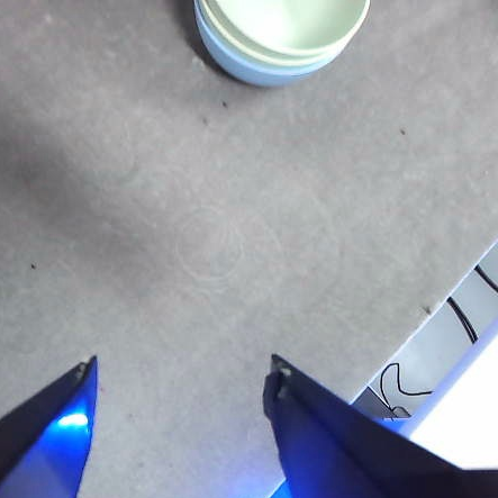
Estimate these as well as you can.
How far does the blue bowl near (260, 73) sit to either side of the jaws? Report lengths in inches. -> 2.6 right
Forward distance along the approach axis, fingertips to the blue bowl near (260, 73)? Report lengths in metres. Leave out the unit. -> 0.348
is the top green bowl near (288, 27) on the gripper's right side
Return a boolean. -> true
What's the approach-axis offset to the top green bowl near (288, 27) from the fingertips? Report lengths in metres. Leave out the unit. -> 0.418
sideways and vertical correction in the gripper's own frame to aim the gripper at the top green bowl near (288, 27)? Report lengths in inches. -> 3.9 right, then 4.6 up
